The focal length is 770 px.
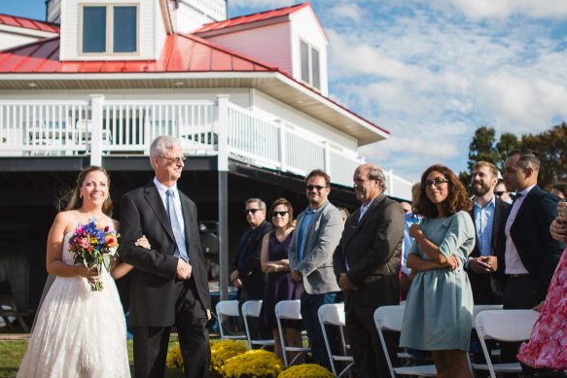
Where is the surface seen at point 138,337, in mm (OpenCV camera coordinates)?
(-1042, 1072, 5574)

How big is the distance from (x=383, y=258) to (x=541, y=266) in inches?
50.6

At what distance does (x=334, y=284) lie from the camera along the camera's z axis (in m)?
7.82

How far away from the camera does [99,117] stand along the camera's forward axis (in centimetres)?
1574

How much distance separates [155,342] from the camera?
5.57 meters

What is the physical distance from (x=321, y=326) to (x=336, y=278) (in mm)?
562

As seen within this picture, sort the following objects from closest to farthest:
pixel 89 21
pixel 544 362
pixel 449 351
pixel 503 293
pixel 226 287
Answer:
pixel 544 362 → pixel 449 351 → pixel 503 293 → pixel 226 287 → pixel 89 21

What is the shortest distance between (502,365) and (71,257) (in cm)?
316

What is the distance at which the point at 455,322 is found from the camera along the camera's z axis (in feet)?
17.5

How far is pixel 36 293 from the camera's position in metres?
24.9

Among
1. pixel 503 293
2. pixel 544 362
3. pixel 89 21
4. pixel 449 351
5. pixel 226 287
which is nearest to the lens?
pixel 544 362

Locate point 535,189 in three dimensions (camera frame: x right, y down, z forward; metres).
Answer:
(1.95, 0.00, 5.93)

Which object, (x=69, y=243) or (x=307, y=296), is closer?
(x=69, y=243)

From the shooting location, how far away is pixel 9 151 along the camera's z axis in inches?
636

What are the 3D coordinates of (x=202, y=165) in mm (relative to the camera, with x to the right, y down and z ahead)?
(-1678, -484, 16151)

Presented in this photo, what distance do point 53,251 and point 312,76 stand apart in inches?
803

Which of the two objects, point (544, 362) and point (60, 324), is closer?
point (544, 362)

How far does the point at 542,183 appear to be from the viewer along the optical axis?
34555mm

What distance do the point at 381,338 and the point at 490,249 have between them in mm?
2032

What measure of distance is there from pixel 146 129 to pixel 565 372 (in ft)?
42.0

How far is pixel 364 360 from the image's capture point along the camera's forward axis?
21.4 feet

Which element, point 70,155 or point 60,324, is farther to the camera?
point 70,155

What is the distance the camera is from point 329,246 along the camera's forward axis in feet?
25.6
